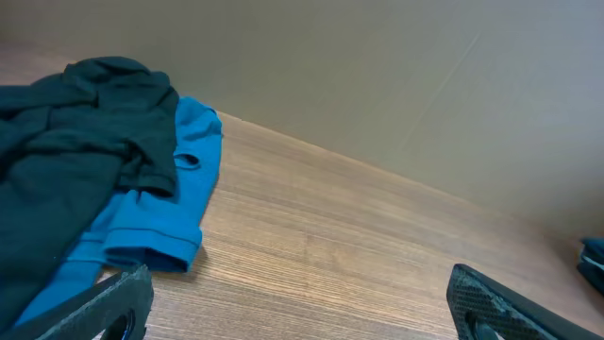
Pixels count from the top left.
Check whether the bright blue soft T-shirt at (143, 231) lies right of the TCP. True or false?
false
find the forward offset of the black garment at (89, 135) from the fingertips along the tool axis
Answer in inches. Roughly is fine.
9 in
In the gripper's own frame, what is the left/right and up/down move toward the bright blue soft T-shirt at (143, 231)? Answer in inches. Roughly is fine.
left: 5 in and down: 4 in
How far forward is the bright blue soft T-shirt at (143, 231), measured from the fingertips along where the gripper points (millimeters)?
144 mm
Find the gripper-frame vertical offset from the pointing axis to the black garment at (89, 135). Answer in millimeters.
down: 37 mm
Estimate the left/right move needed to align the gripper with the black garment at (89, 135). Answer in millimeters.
left: 227 mm
